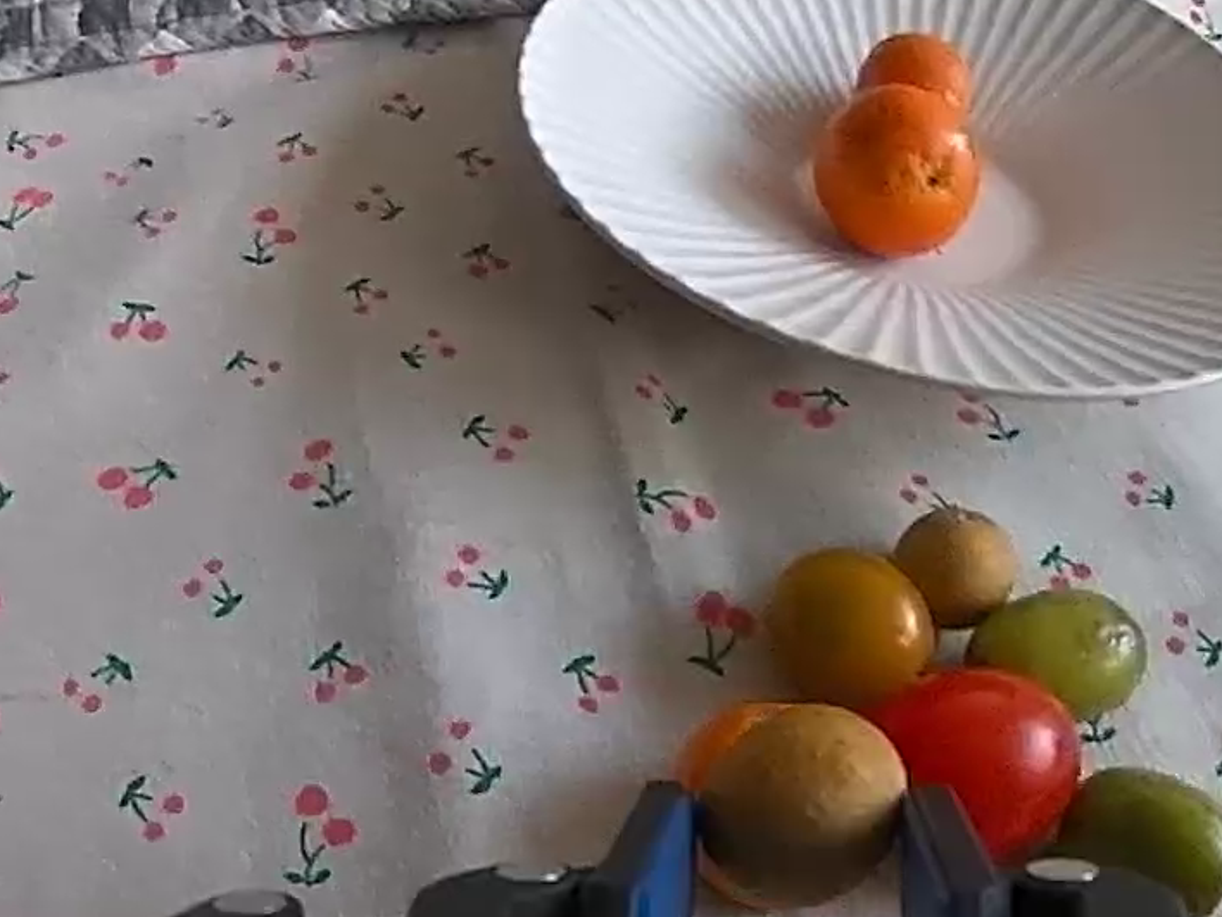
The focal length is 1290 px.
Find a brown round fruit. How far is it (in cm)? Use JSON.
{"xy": [805, 803], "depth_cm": 14.2}
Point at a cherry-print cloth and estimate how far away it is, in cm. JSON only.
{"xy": [42, 475], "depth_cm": 24.4}
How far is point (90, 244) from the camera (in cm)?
28.8
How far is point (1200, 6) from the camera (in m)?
0.422
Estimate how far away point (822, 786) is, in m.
0.143
